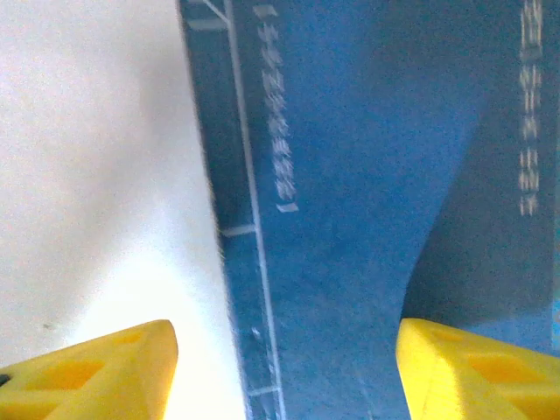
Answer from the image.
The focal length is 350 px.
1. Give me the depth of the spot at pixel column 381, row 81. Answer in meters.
about 0.083 m
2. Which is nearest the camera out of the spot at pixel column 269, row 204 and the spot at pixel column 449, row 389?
the spot at pixel column 449, row 389
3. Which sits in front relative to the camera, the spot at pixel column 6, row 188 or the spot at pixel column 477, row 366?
the spot at pixel column 477, row 366
